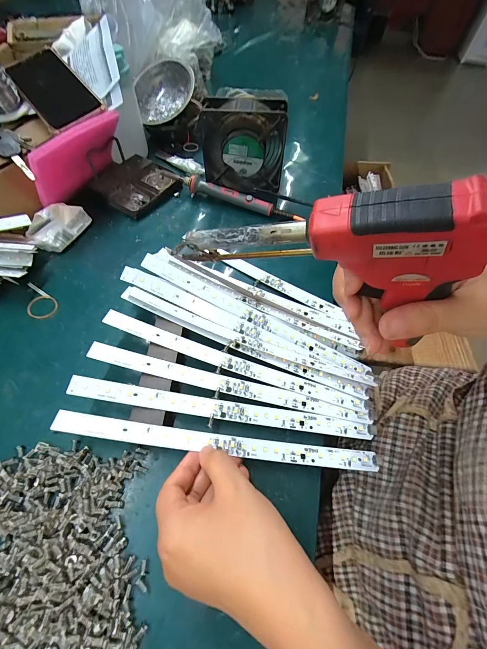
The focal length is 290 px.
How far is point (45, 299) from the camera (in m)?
0.35
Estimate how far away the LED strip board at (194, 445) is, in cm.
26.1
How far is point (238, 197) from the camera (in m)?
0.45
